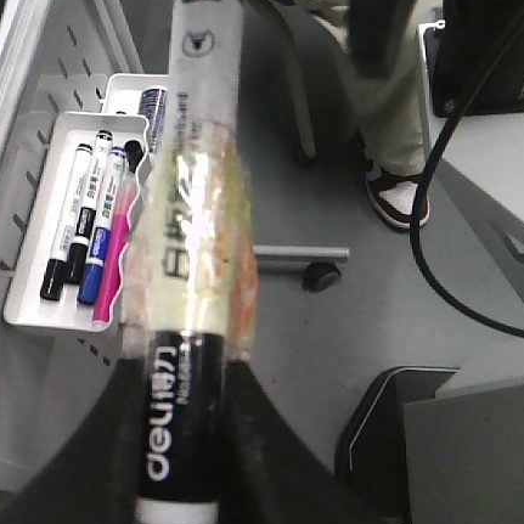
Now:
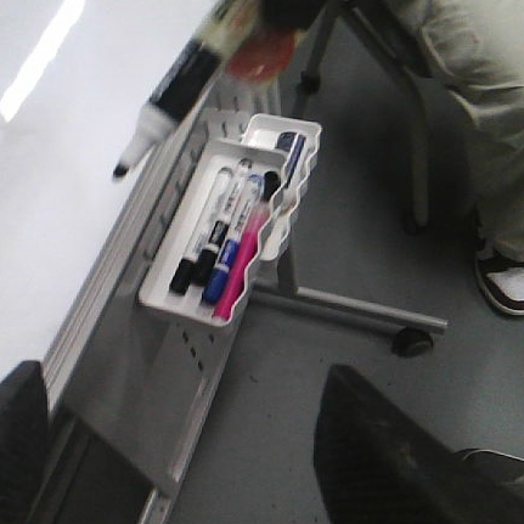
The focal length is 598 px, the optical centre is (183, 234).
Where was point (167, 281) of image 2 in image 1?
[36, 290]
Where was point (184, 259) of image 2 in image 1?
[51, 260]
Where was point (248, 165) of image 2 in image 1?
[107, 137]
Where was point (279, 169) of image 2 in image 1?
[140, 136]
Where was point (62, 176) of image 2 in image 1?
out of view
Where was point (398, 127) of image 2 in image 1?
[271, 60]
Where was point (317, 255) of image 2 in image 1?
hidden
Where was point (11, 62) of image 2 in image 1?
out of view
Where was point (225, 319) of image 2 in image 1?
[105, 321]
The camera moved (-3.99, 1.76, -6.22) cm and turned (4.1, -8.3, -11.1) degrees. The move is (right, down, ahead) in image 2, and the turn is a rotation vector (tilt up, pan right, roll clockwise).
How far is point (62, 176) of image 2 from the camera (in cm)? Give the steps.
Same point in image 1: out of view, so can't triangulate
Depth ≈ 36.5 cm
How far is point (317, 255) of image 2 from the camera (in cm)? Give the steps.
Same point in image 1: hidden, so can't triangulate
Depth ≈ 130.6 cm
